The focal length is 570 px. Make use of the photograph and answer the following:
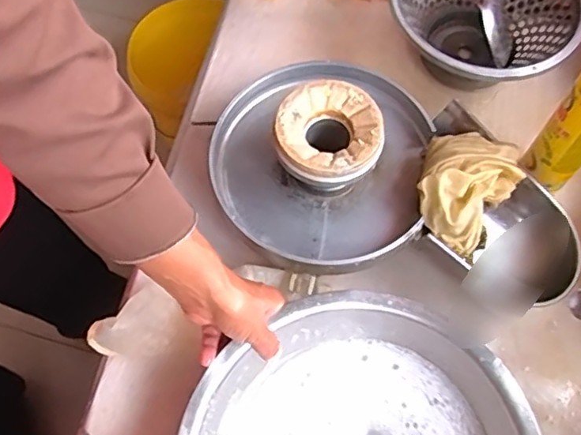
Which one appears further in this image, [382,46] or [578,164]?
[382,46]

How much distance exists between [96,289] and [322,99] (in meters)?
0.626

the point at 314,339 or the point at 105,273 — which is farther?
the point at 105,273

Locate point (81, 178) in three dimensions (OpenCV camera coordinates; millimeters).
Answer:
(-137, -25, 383)

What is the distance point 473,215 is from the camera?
1.883 ft

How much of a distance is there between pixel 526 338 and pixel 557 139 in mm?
213

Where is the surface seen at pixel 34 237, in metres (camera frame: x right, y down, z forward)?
(-0.426, 0.034, 0.974)

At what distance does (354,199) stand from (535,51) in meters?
0.309

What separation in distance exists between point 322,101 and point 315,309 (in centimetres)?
20.9

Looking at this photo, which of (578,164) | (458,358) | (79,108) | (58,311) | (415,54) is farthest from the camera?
(58,311)

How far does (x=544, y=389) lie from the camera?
58.8cm

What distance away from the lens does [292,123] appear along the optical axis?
573 millimetres

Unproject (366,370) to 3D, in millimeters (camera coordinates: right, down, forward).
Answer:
(77, 156, 573)

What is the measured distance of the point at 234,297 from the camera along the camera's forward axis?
480mm

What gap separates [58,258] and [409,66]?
2.153 feet

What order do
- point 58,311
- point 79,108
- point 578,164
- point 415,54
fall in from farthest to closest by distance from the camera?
point 58,311 → point 415,54 → point 578,164 → point 79,108

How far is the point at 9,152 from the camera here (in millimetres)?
368

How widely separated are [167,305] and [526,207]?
1.309ft

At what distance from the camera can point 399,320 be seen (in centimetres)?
55.2

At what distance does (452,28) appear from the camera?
2.548ft

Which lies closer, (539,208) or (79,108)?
(79,108)

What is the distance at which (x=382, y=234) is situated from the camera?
0.605m

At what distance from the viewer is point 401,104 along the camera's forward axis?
659mm
